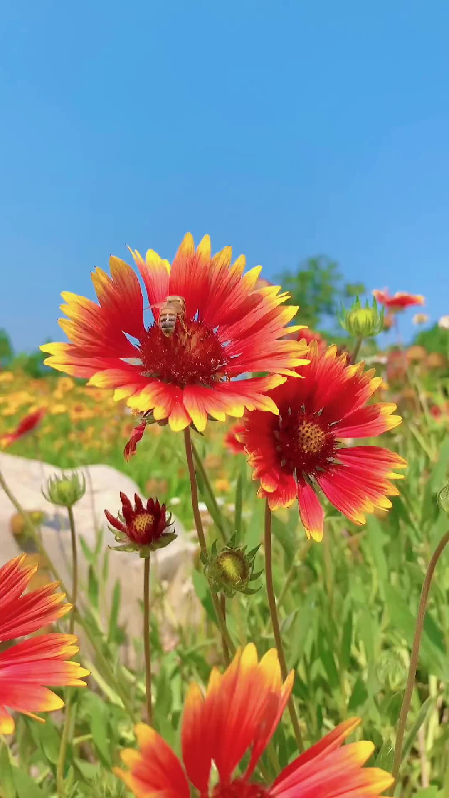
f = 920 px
Operator: Work out whether the point at (121, 326) or the flower stem at (275, 619) is the more distant one.
Robot: the point at (121, 326)
Operator: Depth reading at the spent flower head at (141, 526)? (in meters)
Robot: 0.259 m
Operator: Could you estimate how far the dark red flower center at (183, 354) is from the camera? (in meters)
Robot: 0.267 m
